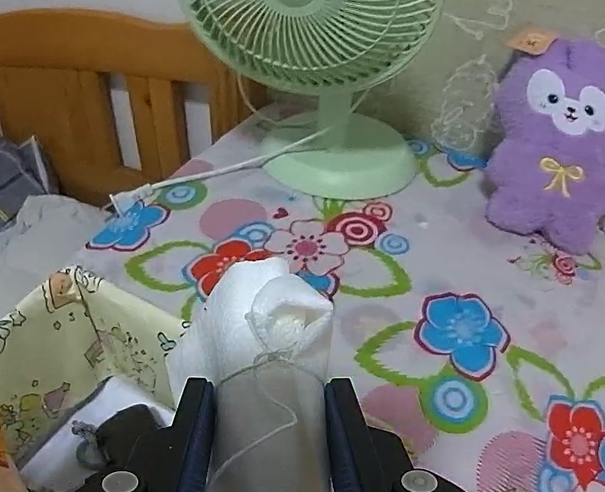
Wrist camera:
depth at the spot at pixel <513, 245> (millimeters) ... 423
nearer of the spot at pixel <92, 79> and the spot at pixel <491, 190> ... spot at pixel <491, 190>
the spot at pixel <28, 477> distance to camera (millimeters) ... 219
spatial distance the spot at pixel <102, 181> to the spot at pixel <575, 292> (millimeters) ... 817
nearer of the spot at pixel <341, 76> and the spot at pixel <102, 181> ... spot at pixel <341, 76>
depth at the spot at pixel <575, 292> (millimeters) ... 379
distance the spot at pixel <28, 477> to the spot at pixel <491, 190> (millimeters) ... 507
